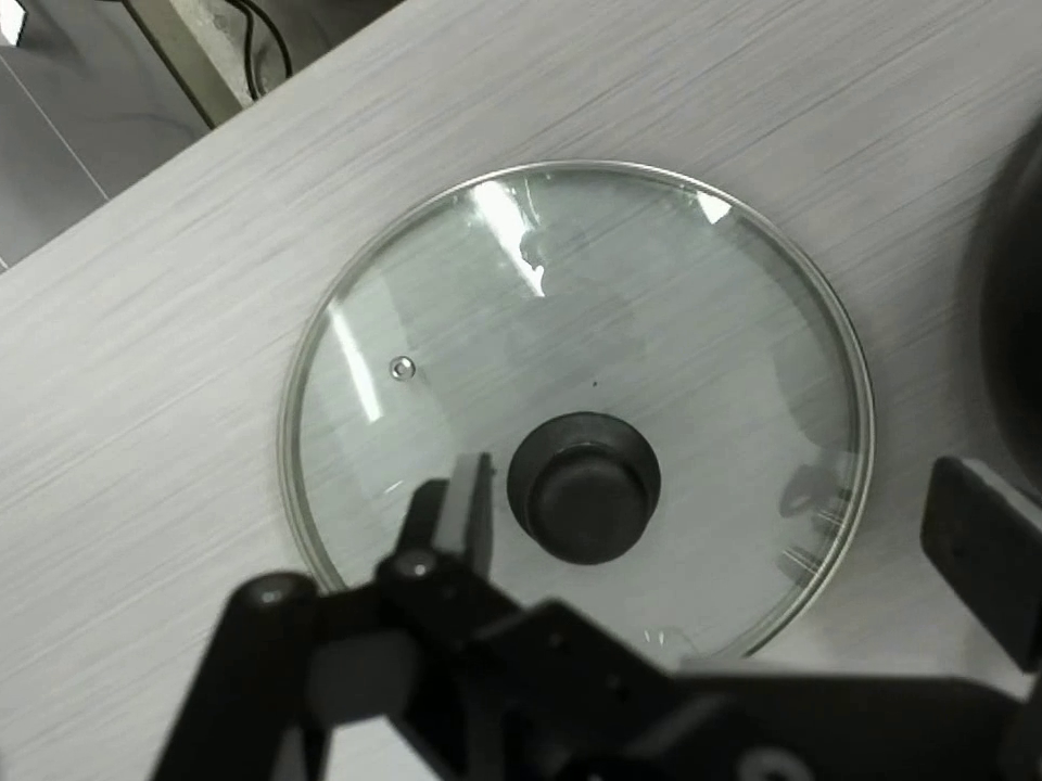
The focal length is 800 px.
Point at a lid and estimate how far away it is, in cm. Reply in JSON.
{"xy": [581, 327], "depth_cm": 33.4}
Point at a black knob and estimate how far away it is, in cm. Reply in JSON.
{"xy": [585, 470], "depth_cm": 28.0}
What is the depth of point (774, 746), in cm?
7.6
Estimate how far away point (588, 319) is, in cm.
33.3
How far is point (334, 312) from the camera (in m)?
0.33
